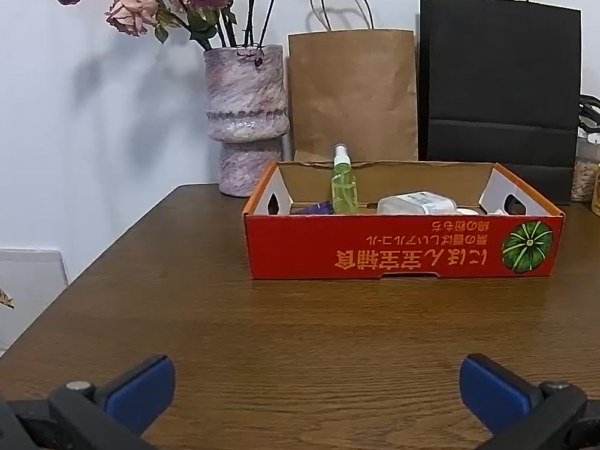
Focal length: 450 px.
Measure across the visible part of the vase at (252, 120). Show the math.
Physical size: about 12.6 cm
Opposite edges: (208, 124), (288, 118)
Size in pixels = sqrt((288 - 208)^2 + (124 - 118)^2) = 80 px
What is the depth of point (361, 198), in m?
0.65
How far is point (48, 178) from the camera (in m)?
0.85
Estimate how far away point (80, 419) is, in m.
0.08
